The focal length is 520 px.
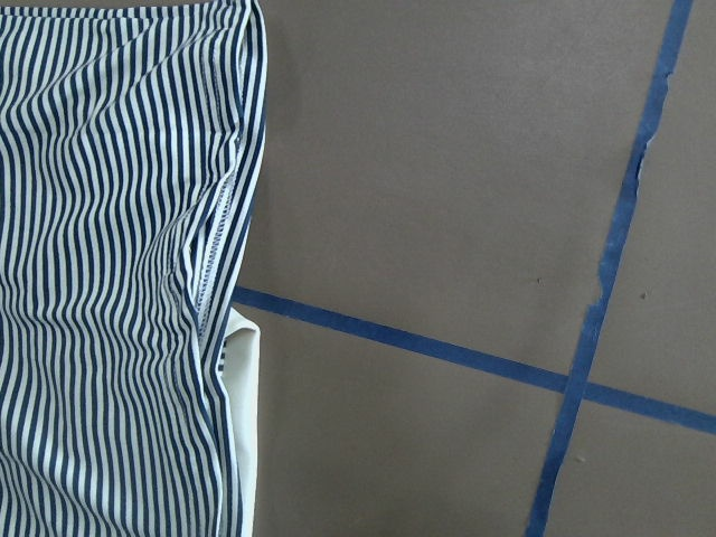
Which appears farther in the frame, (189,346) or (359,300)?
(359,300)

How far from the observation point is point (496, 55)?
286 mm

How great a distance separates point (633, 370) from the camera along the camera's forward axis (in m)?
0.28

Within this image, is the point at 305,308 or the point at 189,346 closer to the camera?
the point at 189,346

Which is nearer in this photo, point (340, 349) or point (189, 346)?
point (189, 346)

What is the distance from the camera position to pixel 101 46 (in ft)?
0.96

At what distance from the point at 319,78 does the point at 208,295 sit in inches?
5.34

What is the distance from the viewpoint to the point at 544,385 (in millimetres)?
284

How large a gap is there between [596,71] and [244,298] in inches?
9.13

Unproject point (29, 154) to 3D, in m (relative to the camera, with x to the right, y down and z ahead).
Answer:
(-0.189, -0.064, 0.295)

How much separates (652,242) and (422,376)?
14.5 cm

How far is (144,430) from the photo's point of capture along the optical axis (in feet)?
0.92

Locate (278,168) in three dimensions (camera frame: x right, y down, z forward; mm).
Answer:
(-46, -56, 293)

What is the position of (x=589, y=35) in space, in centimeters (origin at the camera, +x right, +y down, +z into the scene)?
(12.6, -12.7, 28.3)

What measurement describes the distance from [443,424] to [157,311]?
16.7cm

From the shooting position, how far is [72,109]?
0.944 feet

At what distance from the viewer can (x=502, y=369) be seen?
0.28 meters

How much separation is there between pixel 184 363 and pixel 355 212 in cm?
12.3

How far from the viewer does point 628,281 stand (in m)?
0.28

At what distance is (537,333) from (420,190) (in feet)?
0.33

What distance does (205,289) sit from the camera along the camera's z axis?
276mm
